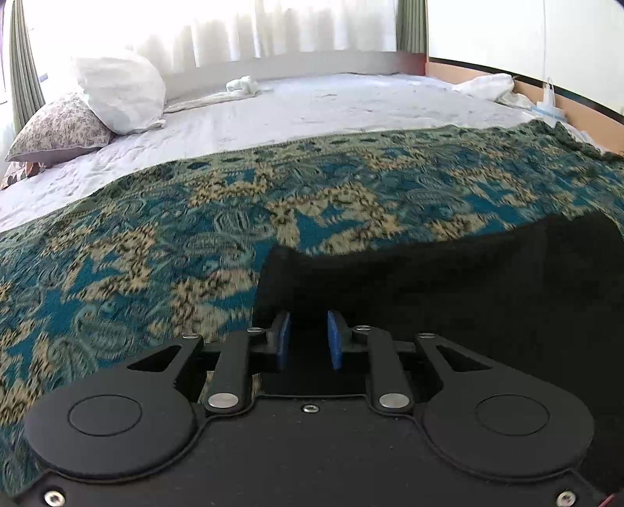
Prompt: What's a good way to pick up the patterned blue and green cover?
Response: Pinch an edge and lift gently

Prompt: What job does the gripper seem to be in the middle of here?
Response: Handling a black cloth

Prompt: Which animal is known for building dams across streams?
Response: Beavers are known for building dams across streams.

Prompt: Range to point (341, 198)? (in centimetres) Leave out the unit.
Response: 29.9

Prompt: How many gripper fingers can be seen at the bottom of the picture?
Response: There are two gripper fingers.

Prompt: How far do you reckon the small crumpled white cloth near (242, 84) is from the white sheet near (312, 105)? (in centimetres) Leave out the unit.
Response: 42.6

